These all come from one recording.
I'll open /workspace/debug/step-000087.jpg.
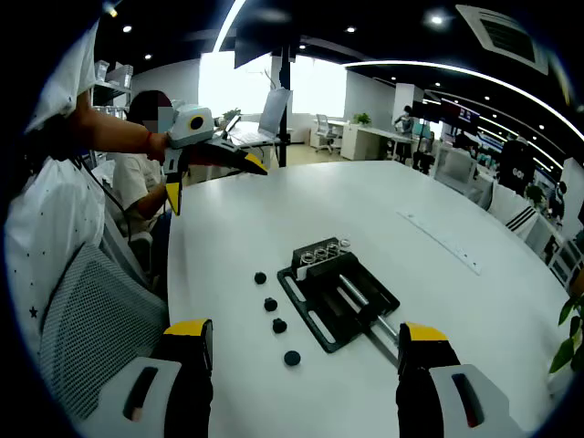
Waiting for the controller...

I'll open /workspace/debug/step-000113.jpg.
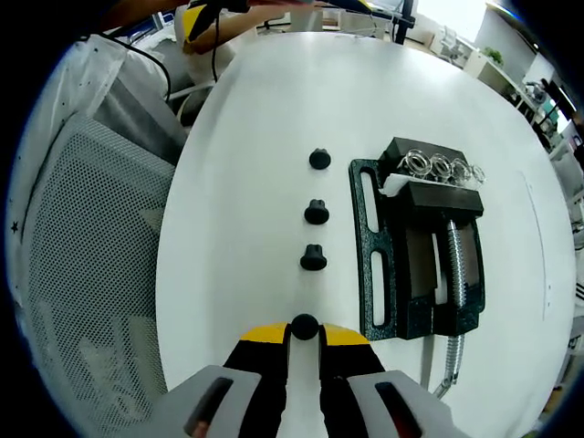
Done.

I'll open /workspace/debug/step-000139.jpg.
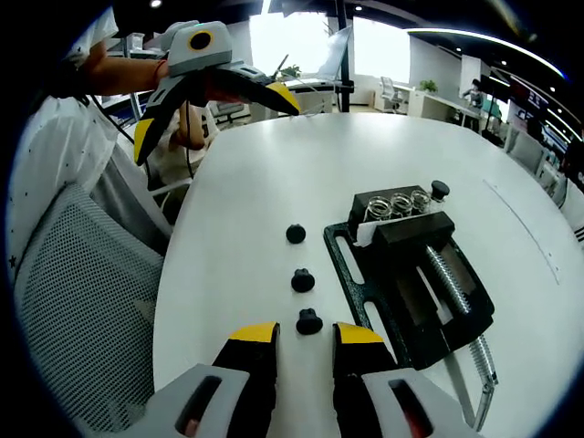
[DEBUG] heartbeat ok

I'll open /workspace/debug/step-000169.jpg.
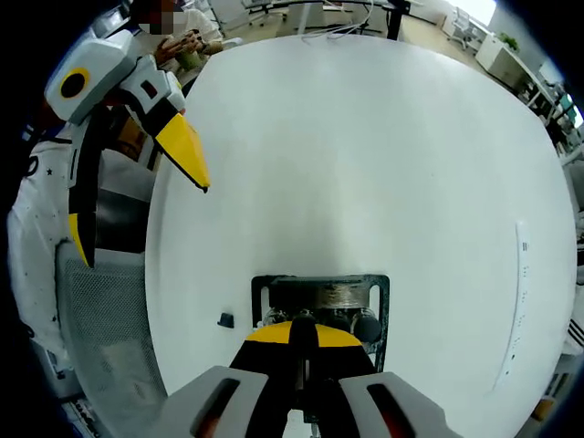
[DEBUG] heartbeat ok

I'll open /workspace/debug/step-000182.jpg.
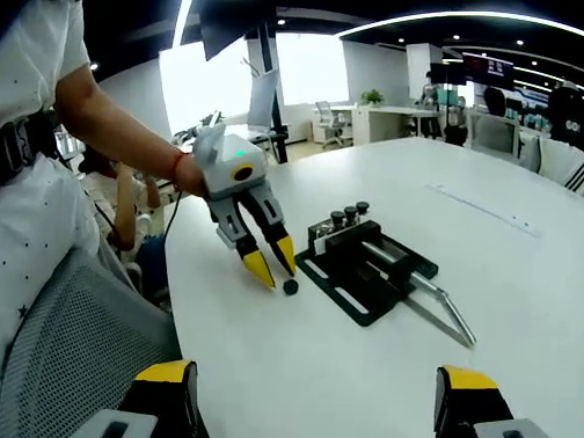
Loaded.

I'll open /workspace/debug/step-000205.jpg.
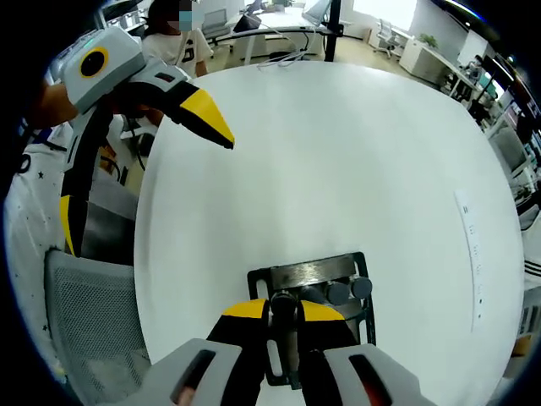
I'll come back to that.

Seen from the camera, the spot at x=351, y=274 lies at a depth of 15.1 cm.
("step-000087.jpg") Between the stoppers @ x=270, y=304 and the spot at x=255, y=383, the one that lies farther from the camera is the stoppers @ x=270, y=304.
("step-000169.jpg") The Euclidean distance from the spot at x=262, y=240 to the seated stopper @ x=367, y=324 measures 13.1 cm.
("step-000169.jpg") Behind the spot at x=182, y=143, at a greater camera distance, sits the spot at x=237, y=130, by 14.5 cm.
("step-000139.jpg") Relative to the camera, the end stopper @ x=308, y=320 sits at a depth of 12.5 cm.
